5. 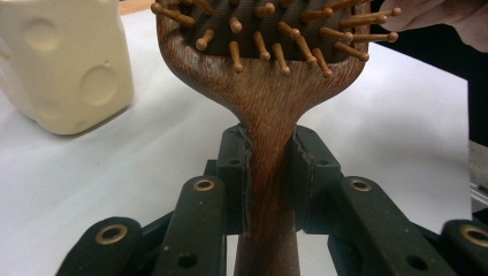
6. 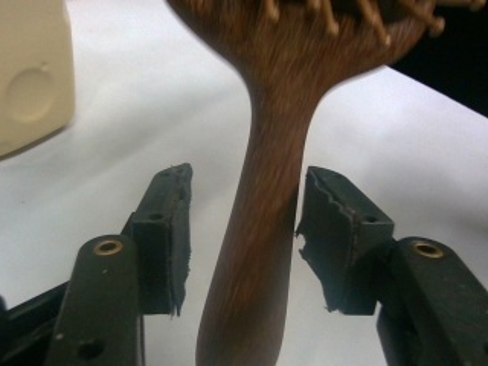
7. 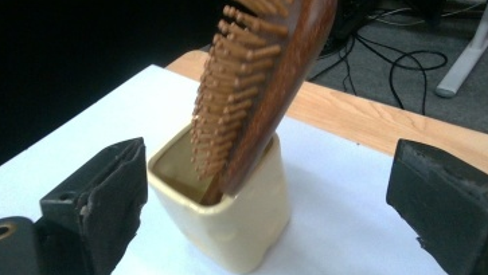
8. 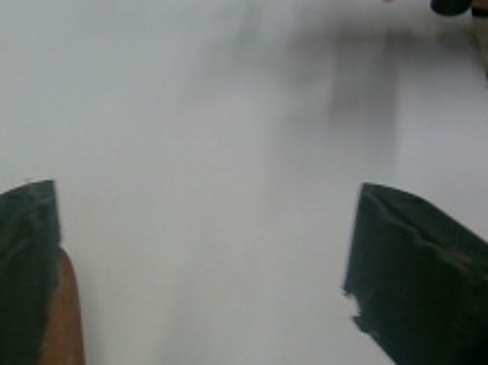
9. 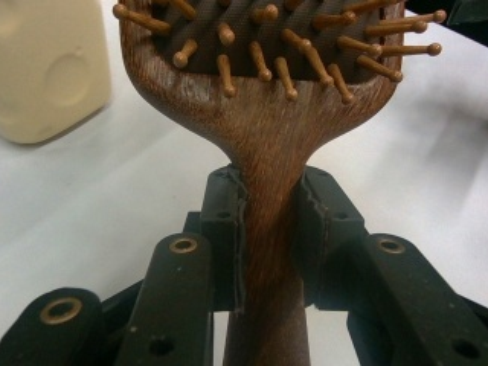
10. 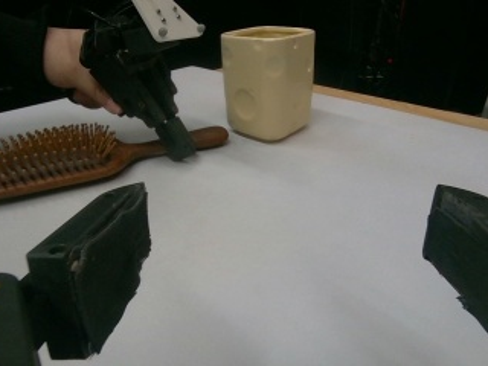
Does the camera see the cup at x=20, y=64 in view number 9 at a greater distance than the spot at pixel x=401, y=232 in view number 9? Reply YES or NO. NO
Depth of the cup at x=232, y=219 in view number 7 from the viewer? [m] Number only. 0.183
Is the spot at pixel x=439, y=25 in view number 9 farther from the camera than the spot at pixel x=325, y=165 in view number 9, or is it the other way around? spot at pixel x=439, y=25 in view number 9
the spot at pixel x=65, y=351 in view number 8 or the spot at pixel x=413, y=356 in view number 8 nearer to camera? spot at pixel x=413, y=356 in view number 8
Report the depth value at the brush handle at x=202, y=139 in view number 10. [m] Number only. 0.356
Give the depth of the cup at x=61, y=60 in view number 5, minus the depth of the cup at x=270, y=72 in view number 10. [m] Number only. -0.160
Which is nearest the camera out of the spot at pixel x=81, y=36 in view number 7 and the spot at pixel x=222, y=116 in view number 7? spot at pixel x=222, y=116 in view number 7
